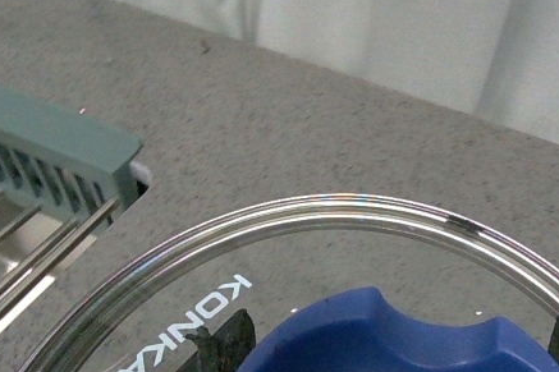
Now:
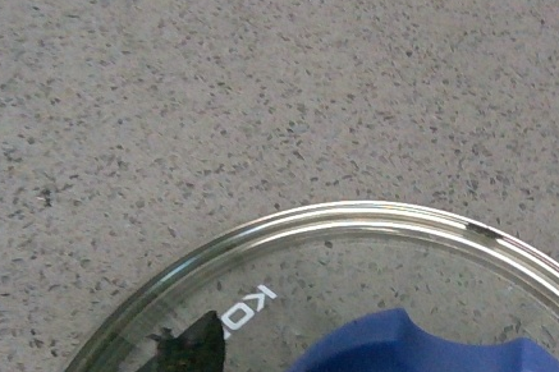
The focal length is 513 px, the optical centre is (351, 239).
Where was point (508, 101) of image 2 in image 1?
hidden
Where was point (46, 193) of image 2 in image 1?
out of view
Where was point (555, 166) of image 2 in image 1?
out of view
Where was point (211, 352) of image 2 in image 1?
on the gripper
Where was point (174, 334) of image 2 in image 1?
on the gripper
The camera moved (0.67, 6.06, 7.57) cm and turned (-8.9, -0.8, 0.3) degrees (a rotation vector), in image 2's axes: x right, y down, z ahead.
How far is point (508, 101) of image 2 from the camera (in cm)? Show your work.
Match in image 1: hidden, so can't triangulate
Depth ~ 19.9 cm
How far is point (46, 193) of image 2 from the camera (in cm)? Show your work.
Match in image 1: out of view, so can't triangulate
Depth ~ 15.5 cm
